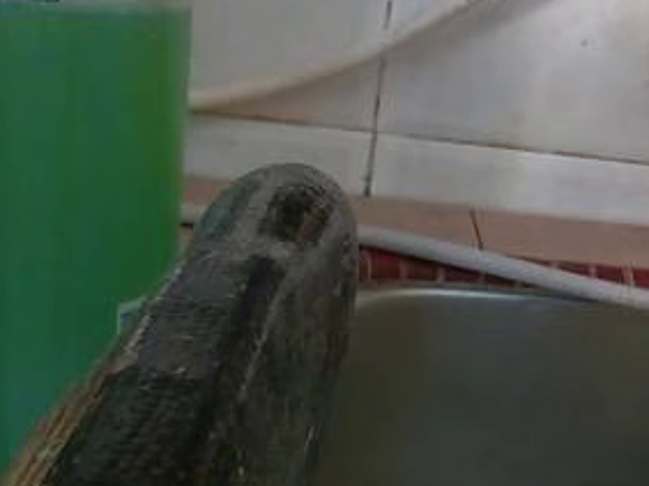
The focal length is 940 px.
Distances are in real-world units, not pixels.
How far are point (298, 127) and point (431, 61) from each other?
0.258ft

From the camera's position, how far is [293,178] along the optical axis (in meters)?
0.099

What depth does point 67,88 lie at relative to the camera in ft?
0.743

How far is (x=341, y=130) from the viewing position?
497mm

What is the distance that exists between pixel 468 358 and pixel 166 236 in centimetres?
22.0

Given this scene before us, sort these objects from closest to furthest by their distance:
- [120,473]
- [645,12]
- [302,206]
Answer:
[120,473], [302,206], [645,12]

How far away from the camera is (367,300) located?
0.427 meters

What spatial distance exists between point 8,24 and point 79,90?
0.021m

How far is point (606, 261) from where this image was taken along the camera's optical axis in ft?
1.519

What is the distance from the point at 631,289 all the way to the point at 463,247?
0.274ft

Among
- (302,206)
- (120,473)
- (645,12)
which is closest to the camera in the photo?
(120,473)

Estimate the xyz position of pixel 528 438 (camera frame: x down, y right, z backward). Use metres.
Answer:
(0.097, 0.101, -0.462)

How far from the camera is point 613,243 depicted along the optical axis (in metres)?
0.486

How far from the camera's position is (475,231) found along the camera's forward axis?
1.576ft

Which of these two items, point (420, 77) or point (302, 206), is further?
point (420, 77)

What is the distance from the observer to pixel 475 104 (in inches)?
19.30

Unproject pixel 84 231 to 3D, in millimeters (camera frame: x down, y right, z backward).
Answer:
(-4, -58, -243)

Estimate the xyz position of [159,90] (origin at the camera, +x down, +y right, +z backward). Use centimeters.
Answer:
(-3.9, -4.1, -24.1)

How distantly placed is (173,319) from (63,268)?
17.9 centimetres

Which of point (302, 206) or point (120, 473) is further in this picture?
point (302, 206)

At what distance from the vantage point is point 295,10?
0.472 m

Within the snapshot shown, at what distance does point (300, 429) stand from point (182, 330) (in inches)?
0.72
